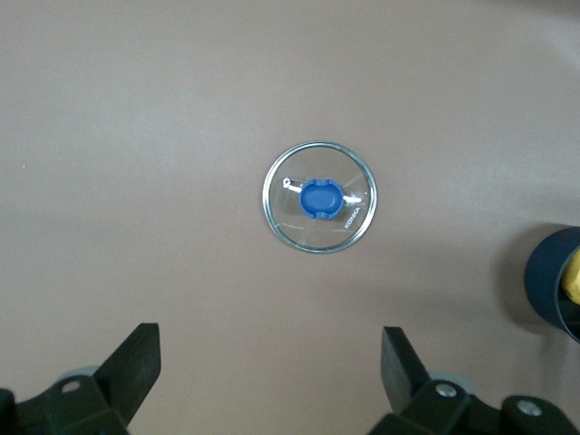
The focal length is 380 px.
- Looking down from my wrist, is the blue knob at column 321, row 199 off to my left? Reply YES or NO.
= NO.
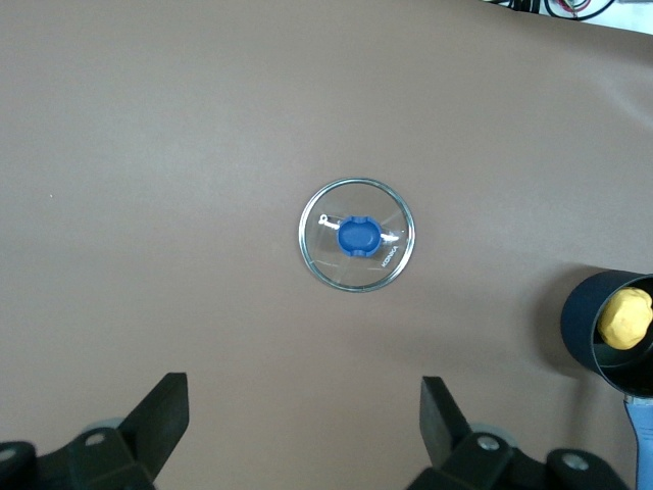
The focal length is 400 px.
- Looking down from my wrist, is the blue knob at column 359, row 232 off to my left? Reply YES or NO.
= NO.
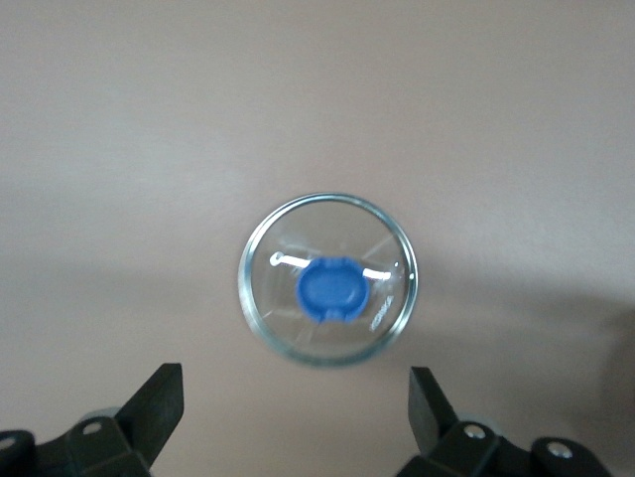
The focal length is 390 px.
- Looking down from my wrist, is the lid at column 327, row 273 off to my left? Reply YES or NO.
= NO.
